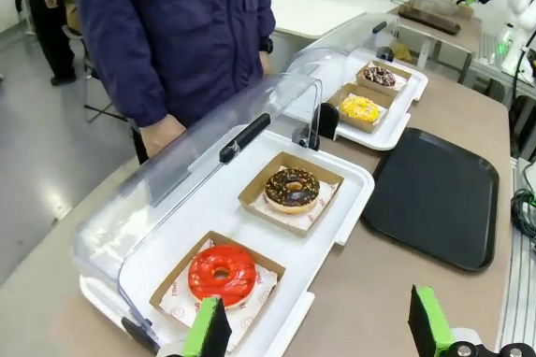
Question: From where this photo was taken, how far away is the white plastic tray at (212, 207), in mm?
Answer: 552 mm

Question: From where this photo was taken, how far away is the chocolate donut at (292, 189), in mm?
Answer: 570 mm

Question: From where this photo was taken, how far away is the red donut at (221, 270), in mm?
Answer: 454 mm

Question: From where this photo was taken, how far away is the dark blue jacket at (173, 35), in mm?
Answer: 569 mm

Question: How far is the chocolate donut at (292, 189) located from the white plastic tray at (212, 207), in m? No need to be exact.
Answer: 0.14 m

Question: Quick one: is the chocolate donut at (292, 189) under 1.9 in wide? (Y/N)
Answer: N

